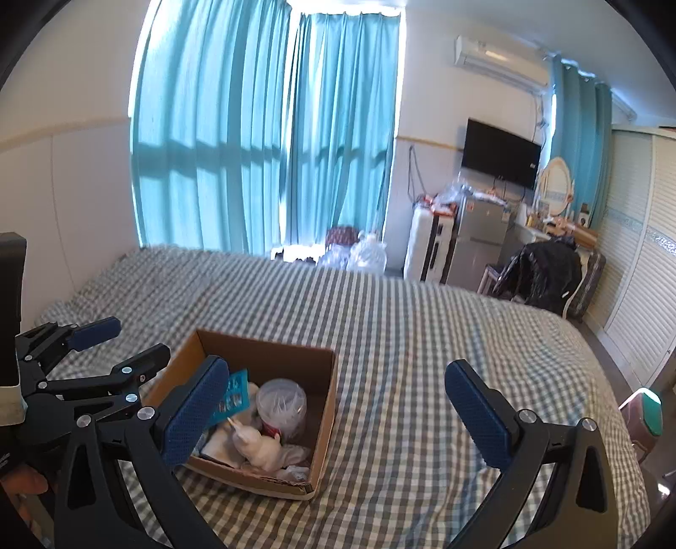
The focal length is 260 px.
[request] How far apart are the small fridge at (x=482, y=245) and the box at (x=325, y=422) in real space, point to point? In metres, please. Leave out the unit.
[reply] 1.888
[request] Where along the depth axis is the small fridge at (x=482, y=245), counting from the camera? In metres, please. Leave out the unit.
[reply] 1.729
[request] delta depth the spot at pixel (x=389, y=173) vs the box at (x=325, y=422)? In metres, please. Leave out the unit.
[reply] 1.770
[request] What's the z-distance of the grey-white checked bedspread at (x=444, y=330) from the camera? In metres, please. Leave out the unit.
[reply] 0.495
